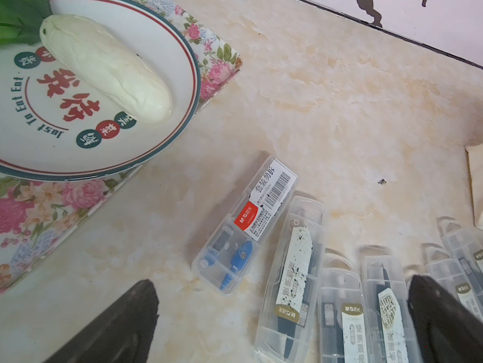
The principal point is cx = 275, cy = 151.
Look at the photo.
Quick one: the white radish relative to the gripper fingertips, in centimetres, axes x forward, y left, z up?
(12.5, 14.4, 10.9)
